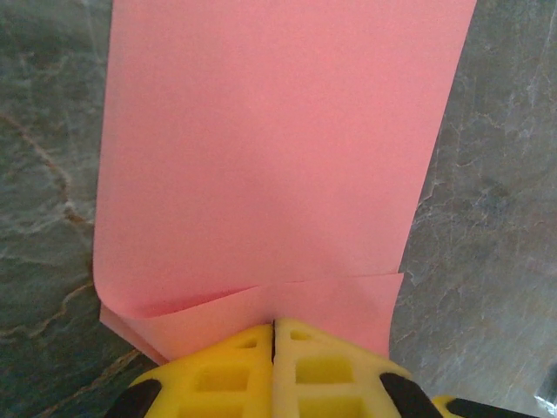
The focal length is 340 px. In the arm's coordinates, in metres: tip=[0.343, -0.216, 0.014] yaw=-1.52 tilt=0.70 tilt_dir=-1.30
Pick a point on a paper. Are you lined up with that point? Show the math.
Paper: pixel (270, 131)
Where the gripper would land, going straight down: (275, 333)
Gap right in the image ≈ 0.000 m
Gap up in the image ≈ 0.055 m
Image right, in the arm's axes = (cos(yaw), sin(yaw)) = (cos(-1.52), sin(-1.52)) = (0.051, -0.999)
Image up, in the arm's axes = (-sin(yaw), cos(yaw)) = (0.999, 0.051)
Move = gap right × image right + gap up × image up = 0.000 × (0.051, -0.999) + 0.055 × (0.999, 0.051) = (0.055, 0.003) m
New position = tip + move = (0.343, -0.216) + (0.055, 0.003) = (0.398, -0.213) m
Distance to move = √(0.055² + 0.003²) = 0.055 m
Lined up (within 0.02 m)? 0.055 ≥ 0.02, so no
